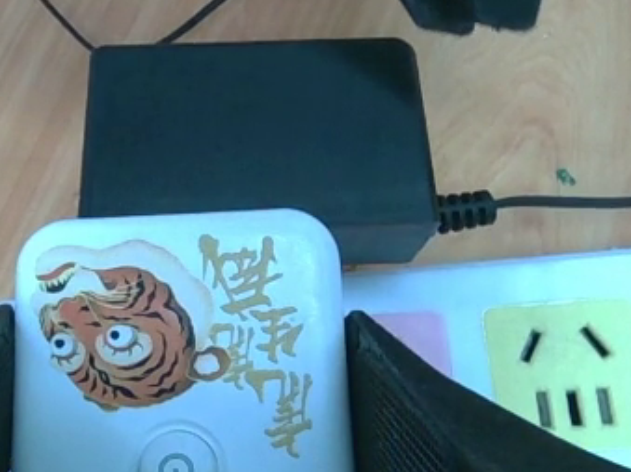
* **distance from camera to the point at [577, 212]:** 232 mm
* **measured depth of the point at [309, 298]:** 132 mm
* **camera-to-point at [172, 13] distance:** 262 mm
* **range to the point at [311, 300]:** 132 mm
